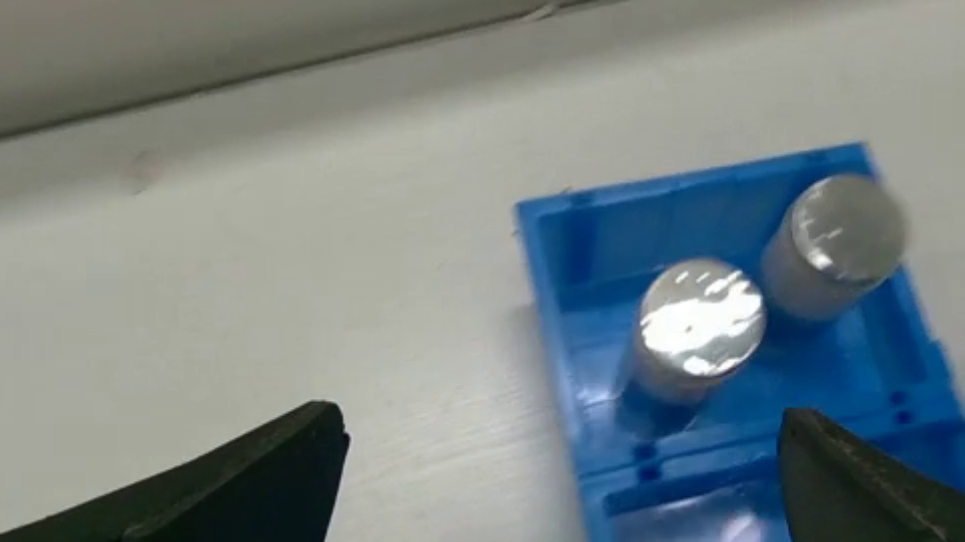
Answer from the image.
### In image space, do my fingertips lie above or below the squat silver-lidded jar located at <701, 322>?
below

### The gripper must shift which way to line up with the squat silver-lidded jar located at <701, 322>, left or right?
right

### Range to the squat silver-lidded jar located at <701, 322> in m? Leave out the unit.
0.364

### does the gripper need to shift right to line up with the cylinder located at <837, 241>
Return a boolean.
true

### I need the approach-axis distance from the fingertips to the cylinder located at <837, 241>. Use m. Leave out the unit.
0.195

